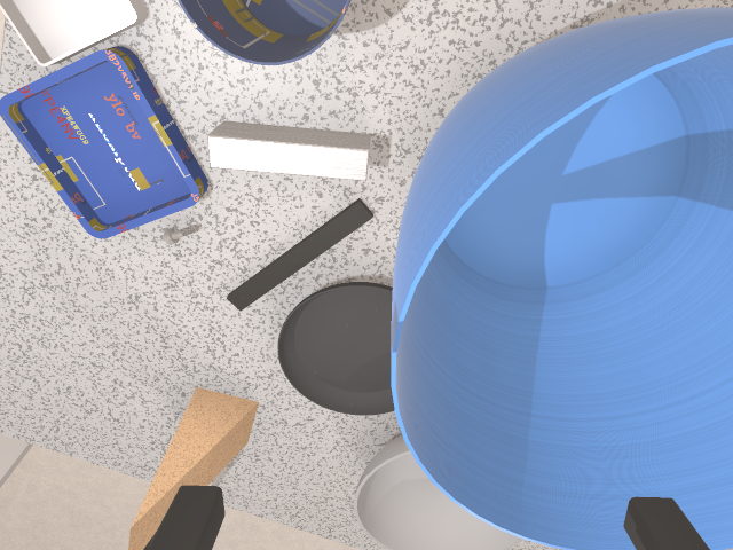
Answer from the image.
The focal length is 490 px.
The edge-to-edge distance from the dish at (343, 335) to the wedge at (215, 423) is 0.063 m.
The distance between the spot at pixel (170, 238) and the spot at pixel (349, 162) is 0.160 m.
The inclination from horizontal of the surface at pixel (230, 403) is 90 deg.
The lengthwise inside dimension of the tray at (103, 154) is 0.097 m.
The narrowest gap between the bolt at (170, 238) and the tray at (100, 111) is 0.014 m.
